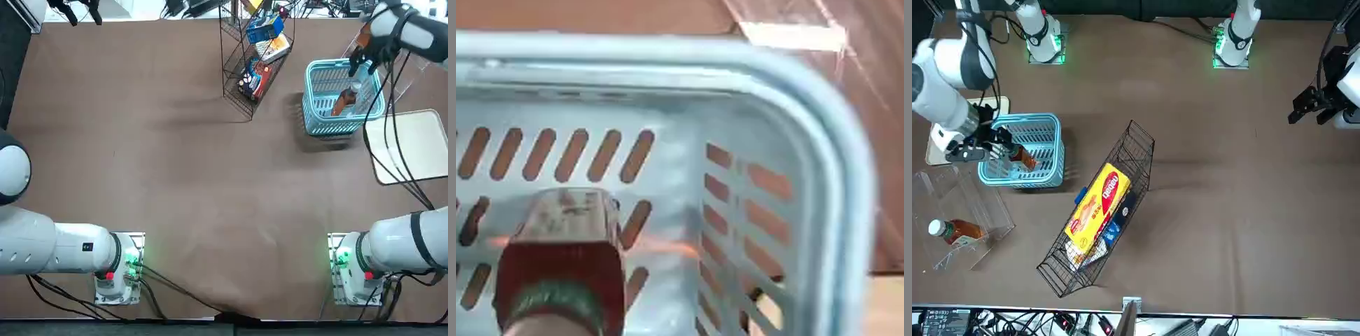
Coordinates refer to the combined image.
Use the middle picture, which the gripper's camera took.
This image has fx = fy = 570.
**Now find how far the Oriental Leaf bottle @ column 555, row 278 is from the spot at pixel column 835, row 211. Measure in centimetres.**
12 centimetres

**distance the shopping basket @ column 482, row 57 and the spot at pixel column 810, row 105
Measure in centimetres.**
11 centimetres

**Give the 3D distance separating the spot at pixel column 760, row 210 and the spot at pixel column 817, row 165. Measure in centimetres.**
7 centimetres

**What distance is there between the spot at pixel column 834, row 133 and the spot at pixel column 860, row 66, in centimetres?**
20 centimetres

**Estimate the distance between the camera and the spot at pixel column 860, row 66. Measure in centimetres.**
39 centimetres

